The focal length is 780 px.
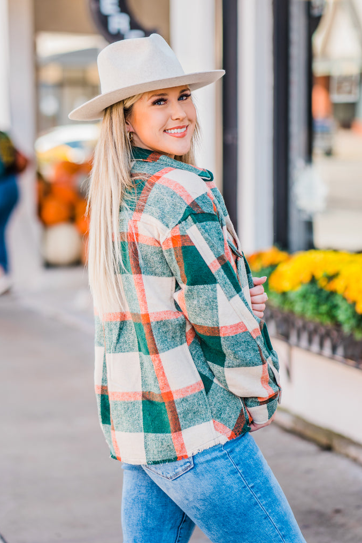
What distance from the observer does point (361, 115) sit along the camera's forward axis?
5.14 meters

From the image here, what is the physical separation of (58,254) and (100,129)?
8.05 meters

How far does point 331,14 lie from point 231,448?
4.23 meters

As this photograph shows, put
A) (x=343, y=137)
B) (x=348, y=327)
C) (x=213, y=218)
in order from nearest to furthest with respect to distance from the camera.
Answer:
1. (x=213, y=218)
2. (x=348, y=327)
3. (x=343, y=137)

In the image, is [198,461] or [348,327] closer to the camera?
[198,461]

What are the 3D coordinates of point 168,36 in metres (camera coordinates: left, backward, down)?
(0.15, -8.93, -2.67)

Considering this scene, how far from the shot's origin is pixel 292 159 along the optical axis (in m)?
5.71

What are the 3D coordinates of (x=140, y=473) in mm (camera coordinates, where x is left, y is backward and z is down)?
(103, -1981, 513)

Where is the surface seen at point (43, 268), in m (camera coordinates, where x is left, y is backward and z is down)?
(1.73, -9.86, -0.03)

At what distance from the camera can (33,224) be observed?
9.64m

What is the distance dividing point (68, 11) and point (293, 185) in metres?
5.45

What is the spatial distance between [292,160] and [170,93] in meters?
3.85

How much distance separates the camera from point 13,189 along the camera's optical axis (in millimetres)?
8365

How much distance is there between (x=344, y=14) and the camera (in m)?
5.23

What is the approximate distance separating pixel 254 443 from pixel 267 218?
4043 mm

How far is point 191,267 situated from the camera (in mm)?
1707

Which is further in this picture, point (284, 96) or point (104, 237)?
point (284, 96)

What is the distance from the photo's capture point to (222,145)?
6.09 metres

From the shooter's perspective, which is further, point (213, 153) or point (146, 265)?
point (213, 153)

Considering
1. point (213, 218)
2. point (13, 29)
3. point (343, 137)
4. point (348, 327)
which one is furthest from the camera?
point (13, 29)

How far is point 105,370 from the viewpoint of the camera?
76.9 inches

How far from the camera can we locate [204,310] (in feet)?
5.66

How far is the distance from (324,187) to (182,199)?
399 centimetres
